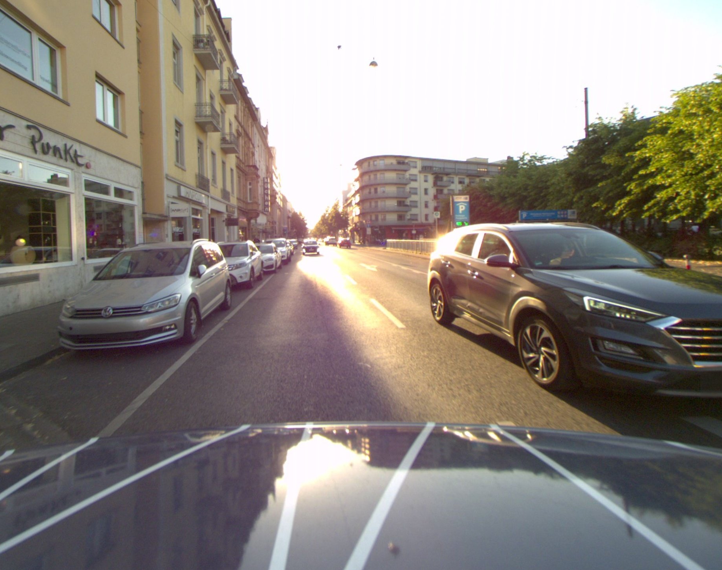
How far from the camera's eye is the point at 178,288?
207 inches

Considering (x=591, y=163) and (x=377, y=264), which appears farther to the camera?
(x=591, y=163)

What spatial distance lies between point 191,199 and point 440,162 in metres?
71.2

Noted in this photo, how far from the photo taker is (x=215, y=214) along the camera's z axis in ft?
82.1

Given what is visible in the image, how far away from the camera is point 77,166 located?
338 inches

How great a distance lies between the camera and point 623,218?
806 inches

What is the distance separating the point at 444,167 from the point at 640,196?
65.3 metres

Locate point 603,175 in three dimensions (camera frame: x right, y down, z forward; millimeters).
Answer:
(13571, -6396, 22175)

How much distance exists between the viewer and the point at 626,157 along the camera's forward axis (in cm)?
2079

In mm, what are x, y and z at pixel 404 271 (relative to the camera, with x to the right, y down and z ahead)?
(1885, -673, 17431)

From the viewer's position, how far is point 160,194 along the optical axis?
14284 millimetres

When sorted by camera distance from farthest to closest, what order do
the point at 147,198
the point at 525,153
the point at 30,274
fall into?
the point at 525,153 → the point at 147,198 → the point at 30,274

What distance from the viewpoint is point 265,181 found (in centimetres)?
4615

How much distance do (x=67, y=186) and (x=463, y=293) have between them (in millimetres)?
10009

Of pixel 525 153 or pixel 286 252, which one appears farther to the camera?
pixel 525 153

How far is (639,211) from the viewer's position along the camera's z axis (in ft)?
65.1

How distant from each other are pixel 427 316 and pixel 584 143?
2279 cm

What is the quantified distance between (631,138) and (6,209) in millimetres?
28261

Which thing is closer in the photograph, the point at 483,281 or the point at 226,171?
the point at 483,281

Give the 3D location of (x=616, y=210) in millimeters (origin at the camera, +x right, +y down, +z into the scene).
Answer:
(13470, -4160, 21241)

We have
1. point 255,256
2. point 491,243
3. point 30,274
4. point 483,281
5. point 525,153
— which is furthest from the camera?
point 525,153

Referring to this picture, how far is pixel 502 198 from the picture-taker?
3866 centimetres

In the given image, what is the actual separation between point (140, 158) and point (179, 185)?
91.8 inches
